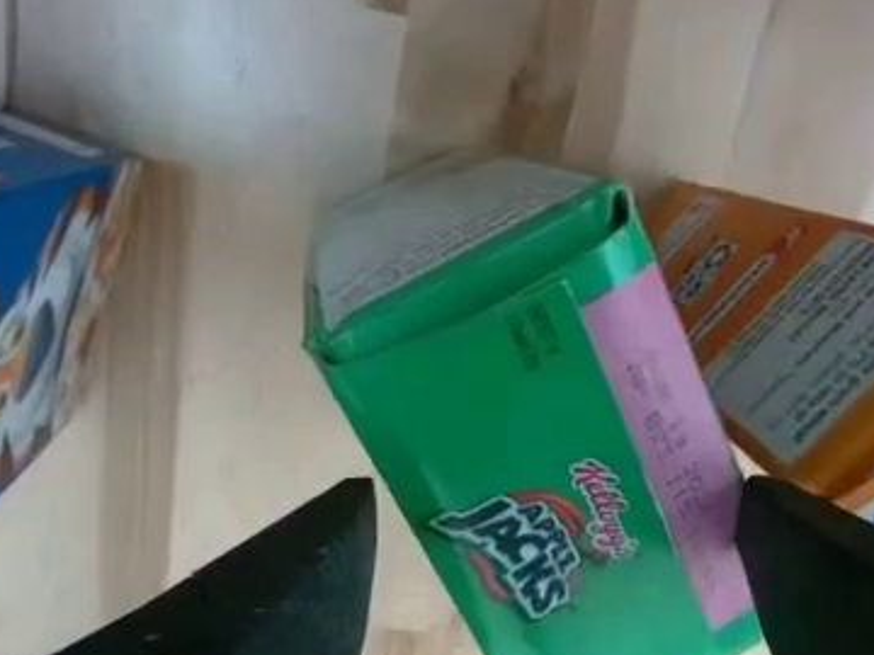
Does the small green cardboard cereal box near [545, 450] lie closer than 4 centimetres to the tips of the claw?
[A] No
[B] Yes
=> B
